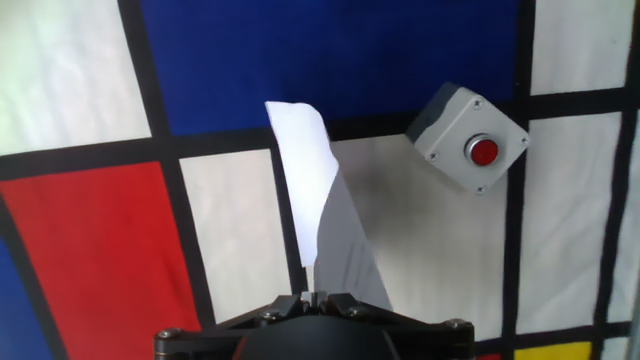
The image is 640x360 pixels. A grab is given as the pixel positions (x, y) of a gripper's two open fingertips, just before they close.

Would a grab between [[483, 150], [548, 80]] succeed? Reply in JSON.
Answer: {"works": false, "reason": "finger_hits_object"}

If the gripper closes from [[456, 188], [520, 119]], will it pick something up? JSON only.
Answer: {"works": true}

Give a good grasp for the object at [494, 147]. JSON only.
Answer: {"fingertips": [[437, 175], [507, 108]]}

